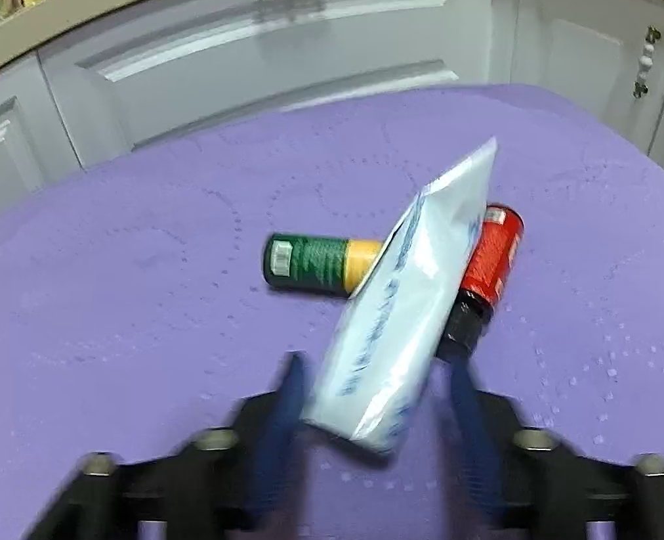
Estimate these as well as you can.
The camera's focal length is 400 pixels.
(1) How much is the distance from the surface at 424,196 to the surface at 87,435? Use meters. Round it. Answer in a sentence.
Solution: The distance from the surface at 424,196 to the surface at 87,435 is 0.17 meters.
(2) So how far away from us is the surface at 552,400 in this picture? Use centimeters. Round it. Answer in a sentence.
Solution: The distance from the camera to the surface at 552,400 is 13 centimeters.
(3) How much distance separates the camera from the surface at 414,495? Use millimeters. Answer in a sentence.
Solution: The distance between the lens and the surface at 414,495 is 116 millimeters.
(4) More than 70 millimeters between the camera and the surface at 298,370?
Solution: Yes.
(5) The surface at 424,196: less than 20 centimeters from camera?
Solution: Yes.
